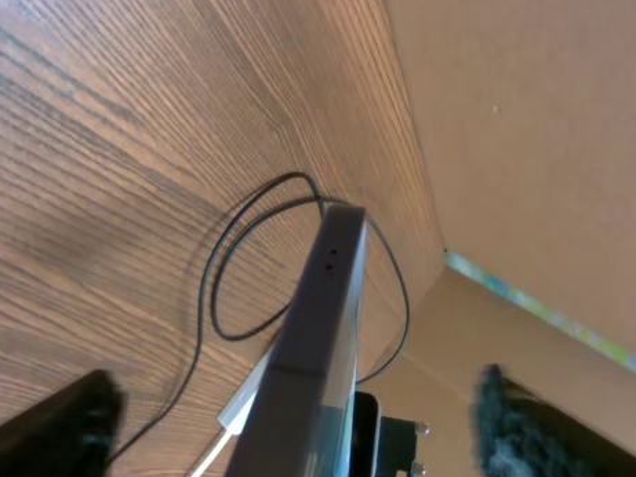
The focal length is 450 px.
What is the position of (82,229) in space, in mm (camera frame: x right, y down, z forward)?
(-170, -6, 316)

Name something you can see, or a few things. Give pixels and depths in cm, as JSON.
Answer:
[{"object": "cardboard wall", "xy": [580, 152], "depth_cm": 45.2}]

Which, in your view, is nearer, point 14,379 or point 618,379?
point 14,379

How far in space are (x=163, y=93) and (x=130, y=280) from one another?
15.6 cm

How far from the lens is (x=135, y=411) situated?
45.2 centimetres

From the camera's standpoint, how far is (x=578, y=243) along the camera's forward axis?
0.59 meters

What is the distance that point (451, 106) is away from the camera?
0.52 meters

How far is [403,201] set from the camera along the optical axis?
680mm

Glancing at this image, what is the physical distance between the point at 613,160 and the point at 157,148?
1.362ft

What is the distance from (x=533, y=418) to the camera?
0.08 m

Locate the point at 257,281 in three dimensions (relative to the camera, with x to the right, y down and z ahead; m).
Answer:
(-0.069, 0.049, 0.503)

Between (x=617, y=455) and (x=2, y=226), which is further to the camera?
(x=2, y=226)

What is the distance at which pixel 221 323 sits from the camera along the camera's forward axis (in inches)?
19.22

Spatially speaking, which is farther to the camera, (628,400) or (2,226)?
(628,400)

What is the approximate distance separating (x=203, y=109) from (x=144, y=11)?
82 mm

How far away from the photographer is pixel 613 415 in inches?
30.15

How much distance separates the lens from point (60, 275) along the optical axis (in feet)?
1.05

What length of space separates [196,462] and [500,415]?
0.60 m
